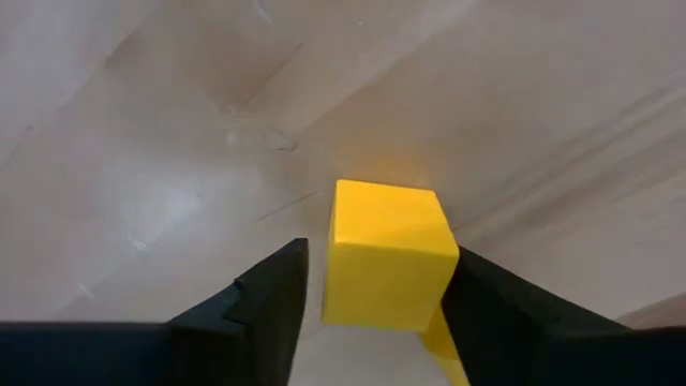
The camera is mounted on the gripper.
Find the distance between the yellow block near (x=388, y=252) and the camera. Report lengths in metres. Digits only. 0.080
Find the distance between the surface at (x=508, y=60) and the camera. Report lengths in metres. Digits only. 0.087
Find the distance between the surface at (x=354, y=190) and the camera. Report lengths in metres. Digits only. 0.099
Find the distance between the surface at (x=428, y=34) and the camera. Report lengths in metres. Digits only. 0.084
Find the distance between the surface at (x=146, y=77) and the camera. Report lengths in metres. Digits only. 0.089
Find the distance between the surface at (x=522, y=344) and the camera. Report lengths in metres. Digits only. 0.064
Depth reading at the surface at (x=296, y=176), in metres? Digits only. 0.105
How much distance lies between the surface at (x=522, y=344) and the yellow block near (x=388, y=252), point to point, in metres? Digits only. 0.032
